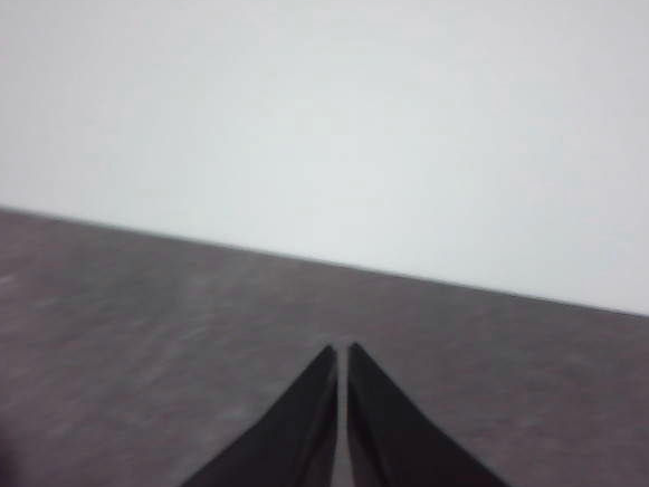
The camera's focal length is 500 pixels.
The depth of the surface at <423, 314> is 26 inches.
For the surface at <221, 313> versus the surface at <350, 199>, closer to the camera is the surface at <221, 313>.
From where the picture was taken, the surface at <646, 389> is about 22 inches away.
